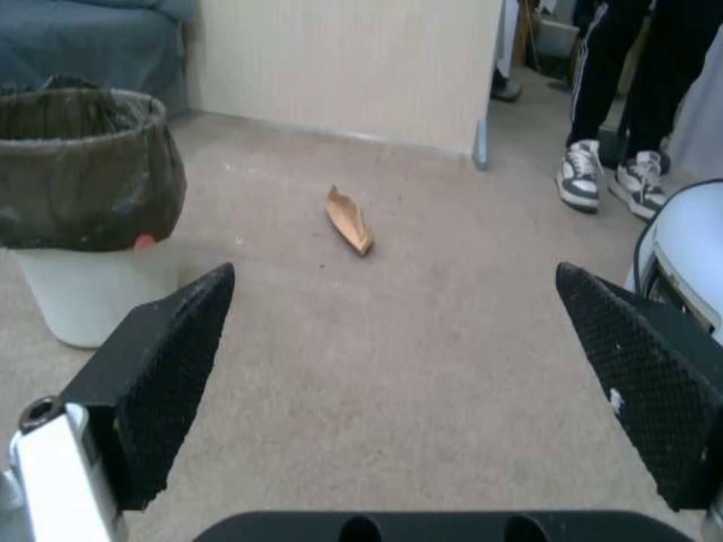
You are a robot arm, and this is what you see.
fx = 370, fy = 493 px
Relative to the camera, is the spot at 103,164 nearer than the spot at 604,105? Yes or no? Yes.
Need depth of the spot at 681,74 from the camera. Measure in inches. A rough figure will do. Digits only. 43
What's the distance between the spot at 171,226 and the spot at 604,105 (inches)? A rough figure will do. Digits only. 52
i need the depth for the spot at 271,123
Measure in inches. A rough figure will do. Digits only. 64
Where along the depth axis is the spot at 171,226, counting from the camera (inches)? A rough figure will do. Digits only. 23
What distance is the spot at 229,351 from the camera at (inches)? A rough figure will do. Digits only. 24
